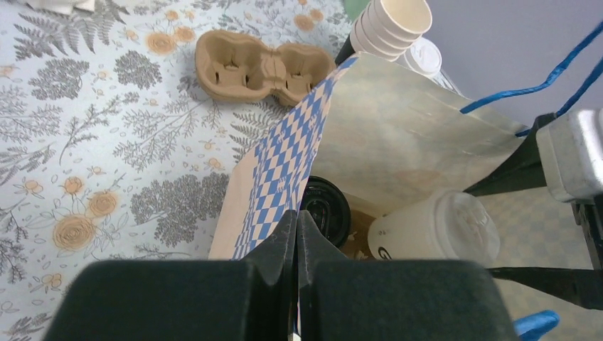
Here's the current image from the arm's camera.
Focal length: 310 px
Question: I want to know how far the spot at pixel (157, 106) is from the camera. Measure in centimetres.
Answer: 42.4 centimetres

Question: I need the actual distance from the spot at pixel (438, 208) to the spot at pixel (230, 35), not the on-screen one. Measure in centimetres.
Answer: 36.2 centimetres

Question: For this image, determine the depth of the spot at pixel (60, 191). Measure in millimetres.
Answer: 350 millimetres

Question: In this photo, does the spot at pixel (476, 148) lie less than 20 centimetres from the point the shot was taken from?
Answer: no

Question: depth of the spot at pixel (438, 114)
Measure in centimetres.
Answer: 25.3 centimetres

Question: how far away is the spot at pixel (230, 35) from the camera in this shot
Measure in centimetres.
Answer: 43.8 centimetres

